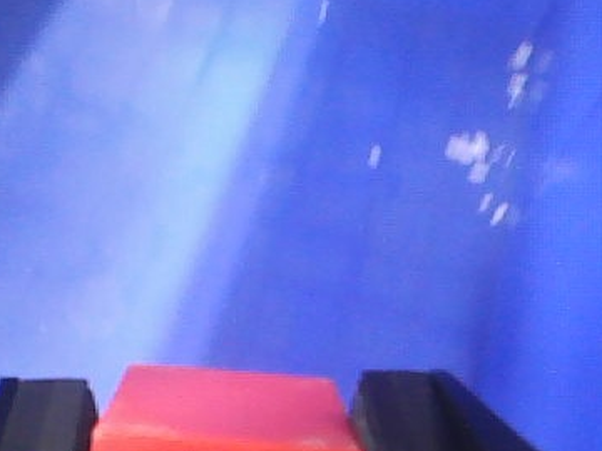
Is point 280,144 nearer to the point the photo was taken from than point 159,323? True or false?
False.
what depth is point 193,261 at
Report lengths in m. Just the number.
0.357
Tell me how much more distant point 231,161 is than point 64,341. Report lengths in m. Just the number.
0.059
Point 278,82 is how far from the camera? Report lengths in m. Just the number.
0.417
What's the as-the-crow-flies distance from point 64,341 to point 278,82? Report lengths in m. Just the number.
0.171
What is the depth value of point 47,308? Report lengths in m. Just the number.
0.336
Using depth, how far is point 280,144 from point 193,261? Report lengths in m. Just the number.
0.077
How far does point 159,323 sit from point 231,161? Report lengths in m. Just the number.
0.090
